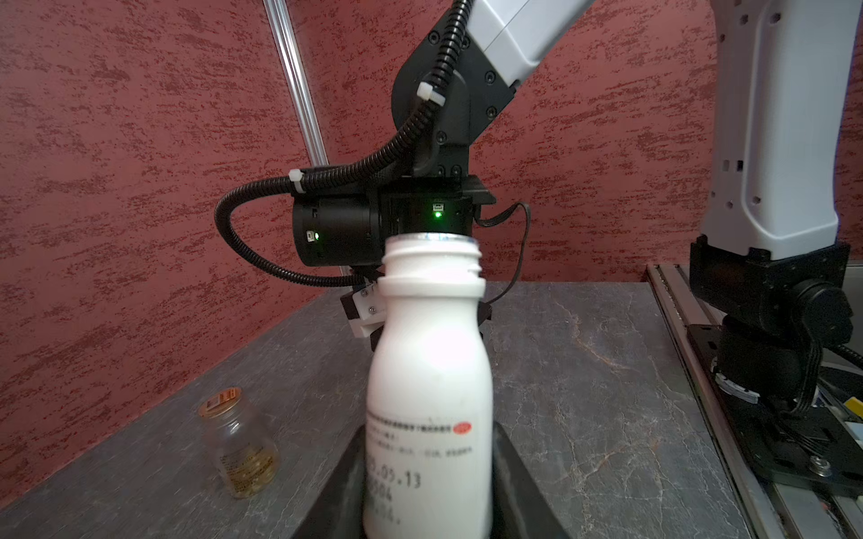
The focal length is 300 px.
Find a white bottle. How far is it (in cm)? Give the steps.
Location: (429, 378)
Edges: (368, 385), (492, 387)
Size in the image = √((492 − 368)² + (387 − 385)²) = 124 px
True size ≈ 3.0 cm
Depth = focal length × true size / size in the image = 300 × 3.0 / 124 = 7.3 cm
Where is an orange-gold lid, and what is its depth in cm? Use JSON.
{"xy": [223, 401], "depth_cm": 29.4}
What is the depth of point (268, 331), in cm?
64.2
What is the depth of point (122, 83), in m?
0.47
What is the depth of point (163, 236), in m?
0.51
